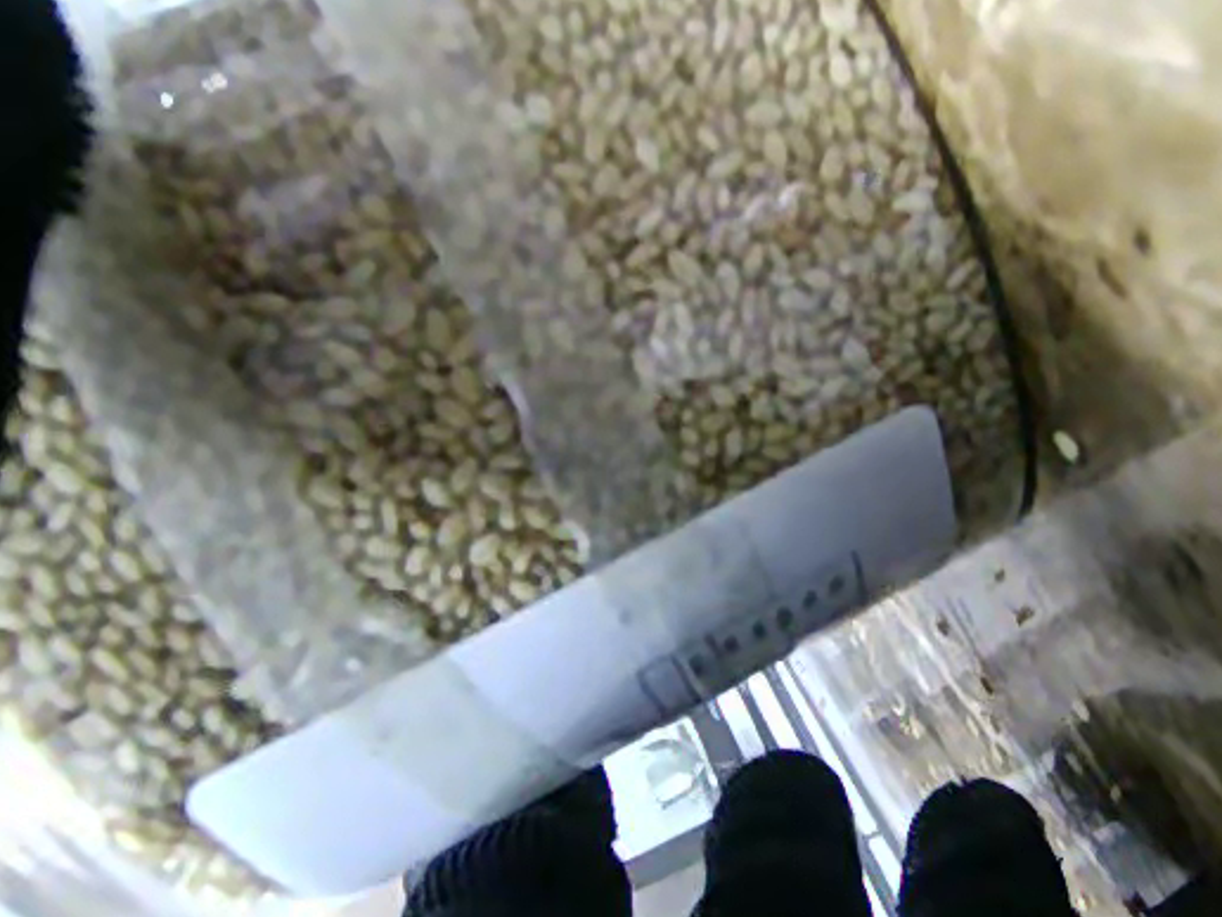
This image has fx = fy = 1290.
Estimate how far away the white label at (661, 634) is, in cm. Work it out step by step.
Actual size ≈ 5.9 cm
Endpoints: (241, 857), (949, 482)
Size in pixels = √((949 - 241)² + (857 - 482)²) = 801 px
Distance = focal length × actual size / size in pixels = 1290 × 5.9 / 801 = 9.5 cm
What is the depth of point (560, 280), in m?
0.089
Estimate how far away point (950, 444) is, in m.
0.100
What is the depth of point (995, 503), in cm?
10.8
